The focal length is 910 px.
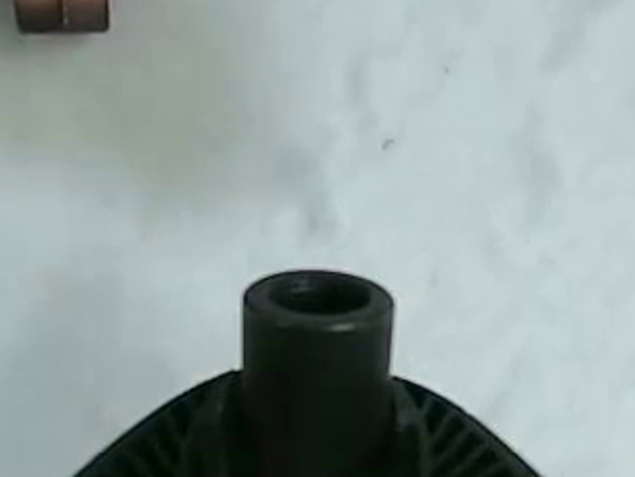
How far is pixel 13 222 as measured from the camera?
0.162 meters

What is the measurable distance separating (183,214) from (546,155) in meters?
0.065

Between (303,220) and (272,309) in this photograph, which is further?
(303,220)

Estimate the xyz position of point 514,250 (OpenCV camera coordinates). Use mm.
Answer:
(36, 2, 165)

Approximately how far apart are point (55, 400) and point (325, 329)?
8.1 cm

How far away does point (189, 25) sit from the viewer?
154 millimetres

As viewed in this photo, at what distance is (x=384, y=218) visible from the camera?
0.163 metres

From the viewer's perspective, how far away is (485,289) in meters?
0.167

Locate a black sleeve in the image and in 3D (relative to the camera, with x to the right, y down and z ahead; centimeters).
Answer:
(317,398), at (0.0, 2.0, 11.3)

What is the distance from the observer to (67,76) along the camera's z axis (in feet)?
0.511

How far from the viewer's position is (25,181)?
0.160 meters

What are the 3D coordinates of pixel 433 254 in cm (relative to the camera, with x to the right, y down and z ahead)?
(2.1, 0.3, 16.5)

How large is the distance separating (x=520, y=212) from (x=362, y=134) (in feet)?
0.104

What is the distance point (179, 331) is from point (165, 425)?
0.169ft

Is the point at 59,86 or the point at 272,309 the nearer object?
the point at 272,309

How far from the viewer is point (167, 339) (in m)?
0.169

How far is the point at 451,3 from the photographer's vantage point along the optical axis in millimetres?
154
